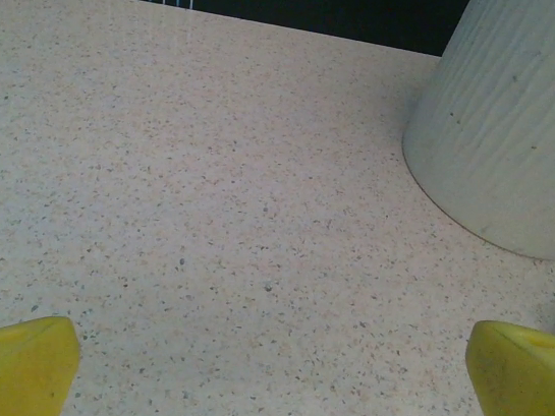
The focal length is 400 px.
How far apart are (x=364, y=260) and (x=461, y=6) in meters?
0.452

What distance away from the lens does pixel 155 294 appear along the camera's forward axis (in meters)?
0.263

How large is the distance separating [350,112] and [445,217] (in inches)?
6.35

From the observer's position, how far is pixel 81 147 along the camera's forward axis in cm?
32.9

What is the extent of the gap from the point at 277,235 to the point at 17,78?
11.48 inches

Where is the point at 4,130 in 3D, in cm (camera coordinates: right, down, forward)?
(-23.0, -6.5, 32.1)

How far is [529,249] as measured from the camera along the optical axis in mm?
359

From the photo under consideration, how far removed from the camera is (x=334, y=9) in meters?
0.551

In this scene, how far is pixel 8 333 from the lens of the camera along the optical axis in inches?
3.16

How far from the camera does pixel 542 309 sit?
334 millimetres

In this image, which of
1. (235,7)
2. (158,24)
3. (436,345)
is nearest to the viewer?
(436,345)

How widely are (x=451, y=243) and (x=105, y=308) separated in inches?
11.34

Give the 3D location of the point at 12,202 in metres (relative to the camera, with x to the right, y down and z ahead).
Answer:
(-0.193, -0.004, 0.281)

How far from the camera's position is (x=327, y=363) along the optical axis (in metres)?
0.261

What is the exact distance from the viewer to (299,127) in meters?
0.417

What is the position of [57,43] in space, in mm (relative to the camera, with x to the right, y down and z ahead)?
(-240, -180, 416)

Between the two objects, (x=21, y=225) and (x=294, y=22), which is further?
(x=294, y=22)

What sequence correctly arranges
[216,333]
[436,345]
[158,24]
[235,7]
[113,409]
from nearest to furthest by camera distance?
1. [113,409]
2. [216,333]
3. [436,345]
4. [158,24]
5. [235,7]

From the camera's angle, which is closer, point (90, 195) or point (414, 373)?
point (414, 373)

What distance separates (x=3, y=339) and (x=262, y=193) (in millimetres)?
272

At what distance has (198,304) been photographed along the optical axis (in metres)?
0.266

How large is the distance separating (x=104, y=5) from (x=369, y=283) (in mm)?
466

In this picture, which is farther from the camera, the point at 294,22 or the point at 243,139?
the point at 294,22
